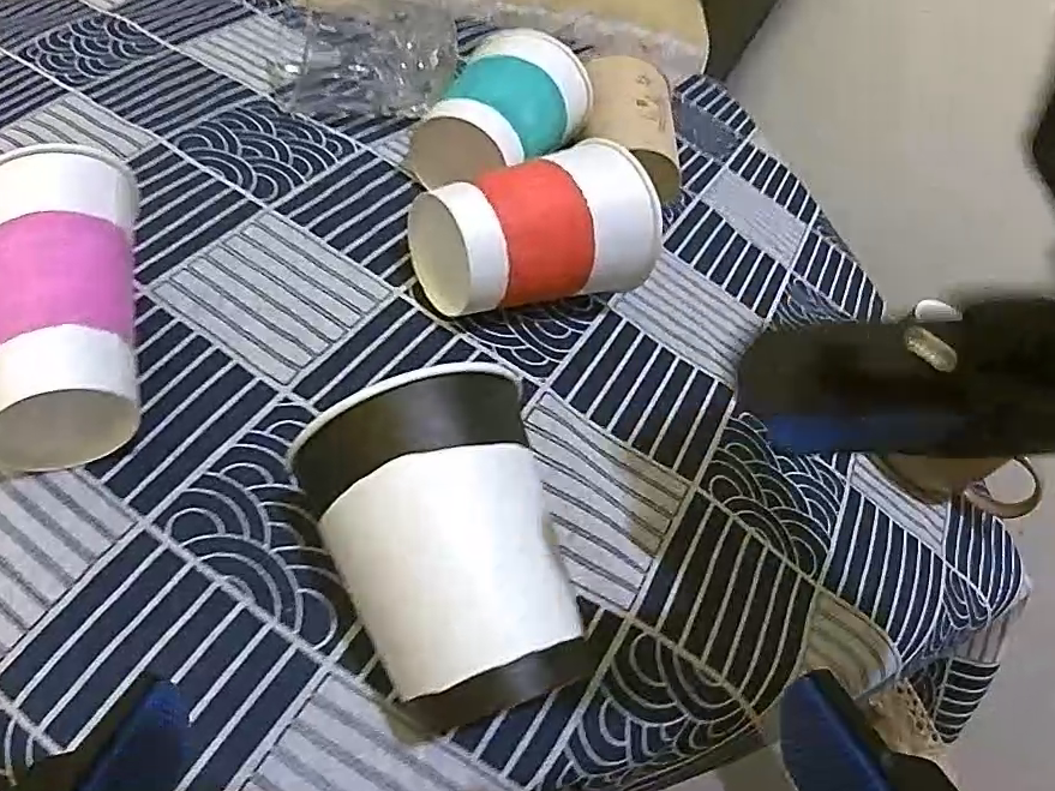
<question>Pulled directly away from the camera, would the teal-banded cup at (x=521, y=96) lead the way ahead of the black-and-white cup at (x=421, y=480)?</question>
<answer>yes</answer>
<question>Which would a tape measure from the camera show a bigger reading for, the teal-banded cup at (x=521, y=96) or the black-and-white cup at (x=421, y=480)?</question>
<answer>the teal-banded cup</answer>
